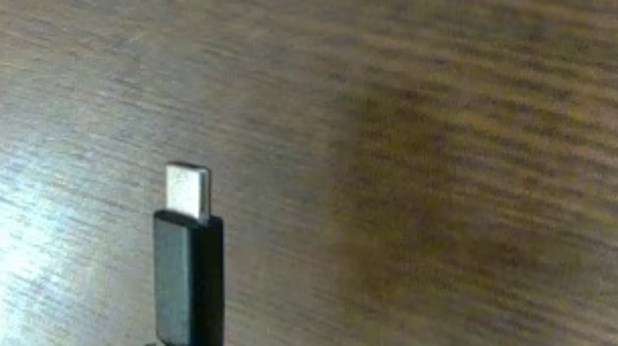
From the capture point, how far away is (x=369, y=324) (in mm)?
103

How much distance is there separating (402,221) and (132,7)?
5.5 cm

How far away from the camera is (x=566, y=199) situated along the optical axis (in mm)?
88

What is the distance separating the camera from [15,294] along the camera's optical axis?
134 millimetres

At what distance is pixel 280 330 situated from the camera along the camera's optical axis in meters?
0.11

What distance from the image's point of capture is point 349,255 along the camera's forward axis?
10.2 centimetres

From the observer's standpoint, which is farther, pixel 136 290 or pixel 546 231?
pixel 136 290

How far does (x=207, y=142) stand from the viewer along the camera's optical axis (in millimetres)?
107

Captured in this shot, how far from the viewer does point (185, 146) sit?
108 mm

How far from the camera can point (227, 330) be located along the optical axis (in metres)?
0.11

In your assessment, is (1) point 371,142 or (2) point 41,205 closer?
(1) point 371,142

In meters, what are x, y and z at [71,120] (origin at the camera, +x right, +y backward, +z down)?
(-0.044, -0.117, -0.010)

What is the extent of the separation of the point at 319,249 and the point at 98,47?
51 mm

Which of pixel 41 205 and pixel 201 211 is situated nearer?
pixel 201 211

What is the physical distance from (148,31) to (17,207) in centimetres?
5.0

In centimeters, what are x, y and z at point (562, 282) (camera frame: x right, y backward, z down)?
(3.2, -9.1, 1.4)

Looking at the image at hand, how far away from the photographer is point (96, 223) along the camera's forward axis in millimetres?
120

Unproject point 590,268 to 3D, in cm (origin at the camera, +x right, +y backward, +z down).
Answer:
(3.4, -8.9, 1.2)

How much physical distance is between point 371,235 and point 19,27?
7.6 cm
